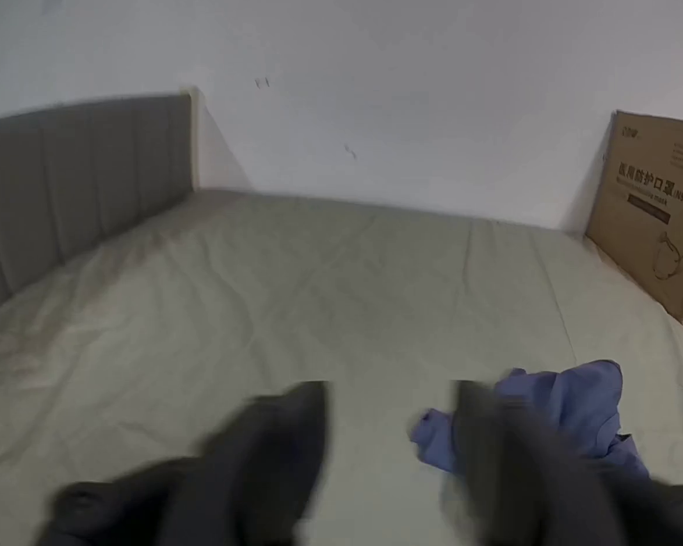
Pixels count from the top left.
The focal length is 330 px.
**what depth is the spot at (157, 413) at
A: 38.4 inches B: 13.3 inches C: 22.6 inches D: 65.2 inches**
B: 13.3 inches

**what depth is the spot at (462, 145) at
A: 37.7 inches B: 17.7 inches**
A: 37.7 inches

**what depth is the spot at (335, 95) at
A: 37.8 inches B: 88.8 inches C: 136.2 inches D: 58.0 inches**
A: 37.8 inches

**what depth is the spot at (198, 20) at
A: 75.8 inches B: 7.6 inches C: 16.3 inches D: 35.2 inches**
D: 35.2 inches

